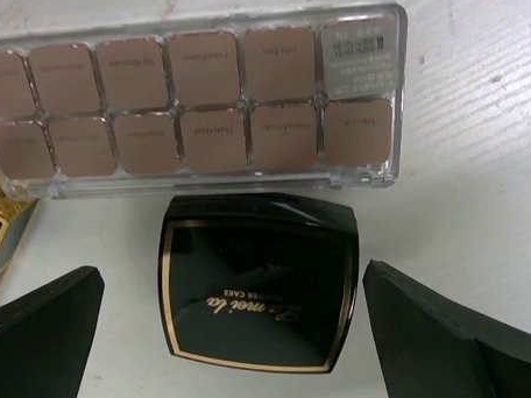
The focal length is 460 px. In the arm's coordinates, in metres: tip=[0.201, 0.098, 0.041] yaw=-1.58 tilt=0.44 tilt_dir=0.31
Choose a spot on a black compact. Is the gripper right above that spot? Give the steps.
Black compact: at (257, 269)
Spot straight below the gripper: (231, 273)
Error right in the picture ≈ 0.008 m
Error up in the picture ≈ 0.002 m
Picture right, in the arm's axes = (cos(yaw), sin(yaw)) = (cos(-1.58), sin(-1.58)) = (-0.009, -1.000)
Picture up, in the arm's axes = (-sin(yaw), cos(yaw)) = (1.000, -0.009)
Move = error right × picture right + error up × picture up = 0.008 × (-0.009, -1.000) + 0.002 × (1.000, -0.009) = (0.002, -0.008) m
Target = tip + move = (0.201, 0.098) + (0.002, -0.008) = (0.203, 0.090) m
Distance to move = √(0.002² + (-0.008)²) = 0.008 m
Lined up (within 0.02 m)? 0.008 < 0.02, so yes
